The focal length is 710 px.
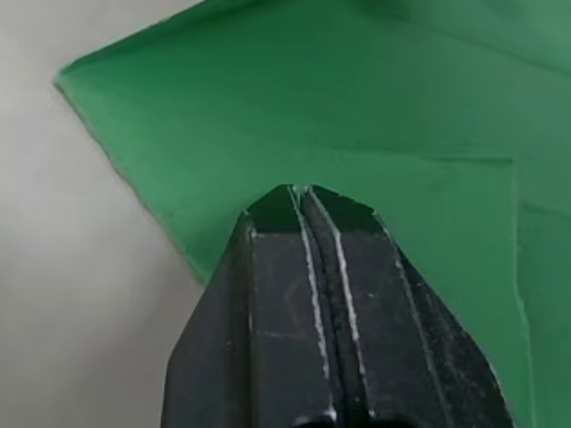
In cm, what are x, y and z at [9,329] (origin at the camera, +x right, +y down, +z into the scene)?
(-3.7, 1.5, 9.4)

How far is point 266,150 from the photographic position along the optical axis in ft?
0.38

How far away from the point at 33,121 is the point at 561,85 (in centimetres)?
11.3

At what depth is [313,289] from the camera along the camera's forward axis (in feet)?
0.23

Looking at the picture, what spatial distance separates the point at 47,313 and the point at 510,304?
67 mm

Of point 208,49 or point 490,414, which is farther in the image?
point 208,49

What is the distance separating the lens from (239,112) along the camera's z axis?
120mm

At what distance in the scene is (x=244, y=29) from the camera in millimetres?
133

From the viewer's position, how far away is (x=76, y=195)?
10.6 cm

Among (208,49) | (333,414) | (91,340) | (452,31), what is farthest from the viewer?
(452,31)

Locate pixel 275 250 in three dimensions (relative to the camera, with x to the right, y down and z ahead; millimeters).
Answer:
(-1, 3, 71)

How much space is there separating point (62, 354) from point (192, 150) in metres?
0.04

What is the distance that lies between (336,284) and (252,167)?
0.05m

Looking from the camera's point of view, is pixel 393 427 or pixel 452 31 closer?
pixel 393 427

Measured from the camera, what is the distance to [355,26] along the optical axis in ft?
0.46

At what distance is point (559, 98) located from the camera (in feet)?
0.51

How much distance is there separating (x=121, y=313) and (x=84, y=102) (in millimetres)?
37

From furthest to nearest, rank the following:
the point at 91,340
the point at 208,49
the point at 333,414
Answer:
the point at 208,49 → the point at 91,340 → the point at 333,414

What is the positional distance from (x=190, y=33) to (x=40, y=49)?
1.07 inches

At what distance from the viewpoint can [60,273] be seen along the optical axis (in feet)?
0.33

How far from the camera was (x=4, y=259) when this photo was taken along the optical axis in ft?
0.32

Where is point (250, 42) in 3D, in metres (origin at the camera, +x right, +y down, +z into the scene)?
(-0.007, -0.032, 0.132)
